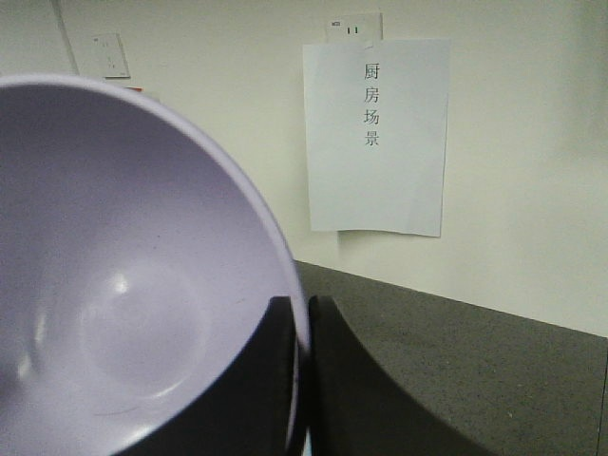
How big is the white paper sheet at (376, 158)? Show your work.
Actual size ≈ 29.3 cm
Endpoints: (376, 43), (376, 229)
Size in the image = 229 - 43 = 186 px
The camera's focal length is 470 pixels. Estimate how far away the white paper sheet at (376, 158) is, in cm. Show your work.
Distance = focal length × actual size / size in the image = 470 × 29.3 / 186 = 74.0 cm
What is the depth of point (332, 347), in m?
0.090
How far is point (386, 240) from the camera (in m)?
0.801
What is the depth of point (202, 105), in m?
0.900
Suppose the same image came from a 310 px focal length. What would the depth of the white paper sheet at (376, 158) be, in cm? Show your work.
Distance = focal length × actual size / size in the image = 310 × 29.3 / 186 = 48.8 cm
